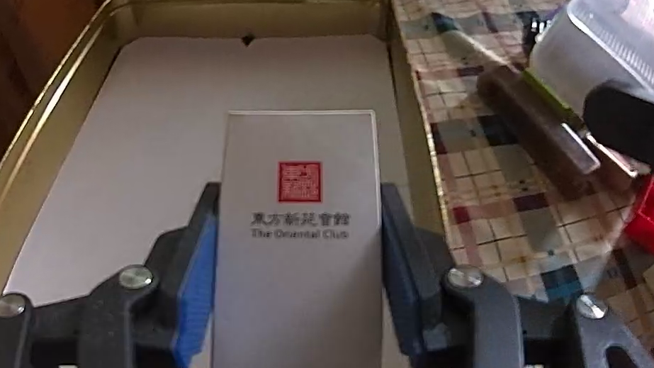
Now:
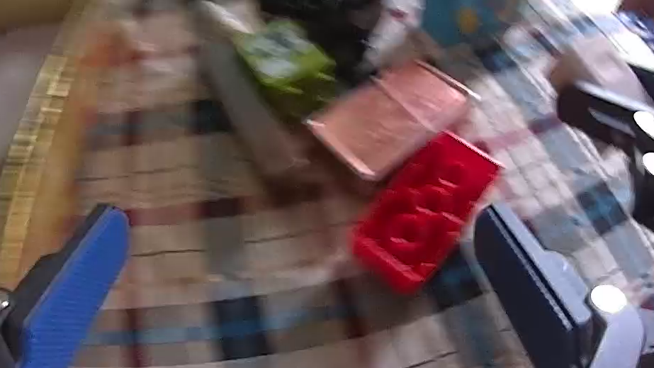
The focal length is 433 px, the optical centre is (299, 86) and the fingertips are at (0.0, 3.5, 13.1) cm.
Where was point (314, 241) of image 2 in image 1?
[598, 223]
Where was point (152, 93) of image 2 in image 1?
[442, 110]
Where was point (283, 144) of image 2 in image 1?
[584, 149]
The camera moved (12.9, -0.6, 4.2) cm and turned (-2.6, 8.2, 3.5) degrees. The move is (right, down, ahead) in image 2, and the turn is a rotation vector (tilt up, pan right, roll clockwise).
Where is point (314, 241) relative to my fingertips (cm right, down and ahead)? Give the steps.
Match in image 1: (598, 223)
Lens distortion: too large to triangulate
Depth by eye ~ 16.4 cm
Right of the camera ~ 0.6 cm
Down from the camera ~ 6.2 cm
From the fingertips = (right, down, depth) - fingertips = (0.6, 6.2, 16.4) - (0.0, 3.5, 13.1) = (0.6, 2.7, 3.3) cm
Between the fingers? no
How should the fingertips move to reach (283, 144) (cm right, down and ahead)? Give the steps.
Match in image 1: (584, 149)
Lens distortion: too large to triangulate
Depth by eye ~ 16.9 cm
Right of the camera = (x - centre x) * depth / focal length = (283 - 299) * 16.9 / 433 = -0.6 cm
Down from the camera = (y - centre y) * depth / focal length = (144 - 86) * 16.9 / 433 = 2.3 cm
From the fingertips = (right, down, depth) - fingertips = (-0.6, 2.3, 16.9) - (0.0, 3.5, 13.1) = (-0.6, -1.2, 3.8) cm
Between the fingers? no
